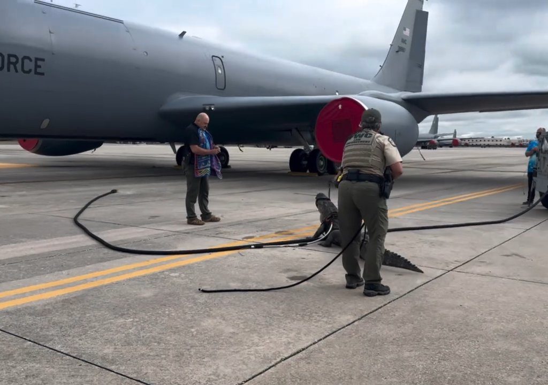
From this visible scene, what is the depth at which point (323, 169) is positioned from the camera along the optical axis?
1544 centimetres

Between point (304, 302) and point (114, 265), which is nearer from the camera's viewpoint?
point (304, 302)

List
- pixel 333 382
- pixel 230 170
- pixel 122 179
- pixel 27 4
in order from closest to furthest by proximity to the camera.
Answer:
pixel 333 382, pixel 27 4, pixel 122 179, pixel 230 170

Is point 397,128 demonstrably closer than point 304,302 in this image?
No

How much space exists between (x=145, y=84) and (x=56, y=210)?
5.40 meters

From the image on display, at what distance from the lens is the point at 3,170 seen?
50.5ft

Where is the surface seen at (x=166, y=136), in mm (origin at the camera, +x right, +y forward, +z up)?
(-2751, 13758, 1448)

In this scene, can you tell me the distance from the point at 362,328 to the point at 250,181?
1017 centimetres

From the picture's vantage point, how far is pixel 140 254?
5.14 meters

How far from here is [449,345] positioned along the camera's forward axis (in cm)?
301

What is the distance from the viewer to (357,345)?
3004 mm

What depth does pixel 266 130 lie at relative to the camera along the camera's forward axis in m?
15.4

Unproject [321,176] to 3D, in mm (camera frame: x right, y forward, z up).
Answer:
(1330, 14898, 438)

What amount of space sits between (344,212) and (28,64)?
8.57 metres

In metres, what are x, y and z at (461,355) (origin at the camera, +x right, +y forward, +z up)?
(1.00, 2.88, -0.87)

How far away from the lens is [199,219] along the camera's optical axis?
7.13 metres

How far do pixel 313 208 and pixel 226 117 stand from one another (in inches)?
232

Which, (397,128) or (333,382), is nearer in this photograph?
(333,382)

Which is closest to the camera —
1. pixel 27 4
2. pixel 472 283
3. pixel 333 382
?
pixel 333 382

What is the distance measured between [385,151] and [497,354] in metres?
1.75

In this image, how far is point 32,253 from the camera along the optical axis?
5.15 meters

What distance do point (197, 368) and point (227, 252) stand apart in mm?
2614

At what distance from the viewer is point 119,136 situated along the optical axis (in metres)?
13.0
